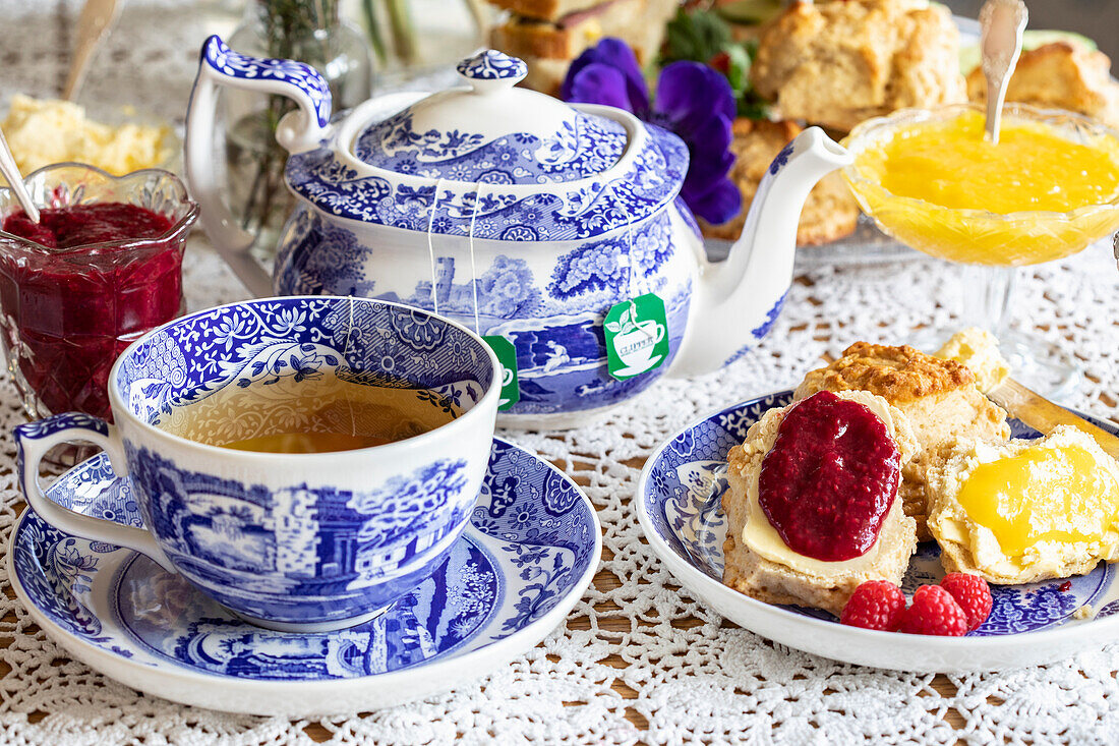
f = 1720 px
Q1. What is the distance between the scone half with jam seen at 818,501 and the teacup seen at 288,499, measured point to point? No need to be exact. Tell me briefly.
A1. approx 15 centimeters

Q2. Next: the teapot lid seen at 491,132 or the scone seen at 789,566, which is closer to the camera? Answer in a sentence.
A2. It looks like the scone is nearer.

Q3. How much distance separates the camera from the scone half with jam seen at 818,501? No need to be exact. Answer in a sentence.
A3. Its depth is about 50 centimeters.

